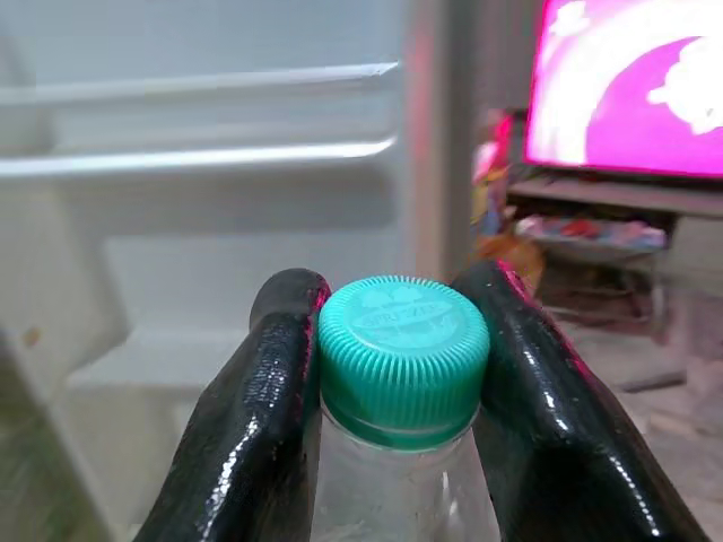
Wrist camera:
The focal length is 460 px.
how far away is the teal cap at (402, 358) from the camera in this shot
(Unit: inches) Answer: Roughly 2.7 in.
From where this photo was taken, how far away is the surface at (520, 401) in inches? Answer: I'd say 2.5 in.
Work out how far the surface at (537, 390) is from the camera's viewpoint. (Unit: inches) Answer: 2.5 in or so.
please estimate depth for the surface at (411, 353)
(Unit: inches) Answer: It's about 2.8 in away.
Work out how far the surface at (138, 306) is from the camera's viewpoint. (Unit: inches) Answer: About 18.6 in from the camera.
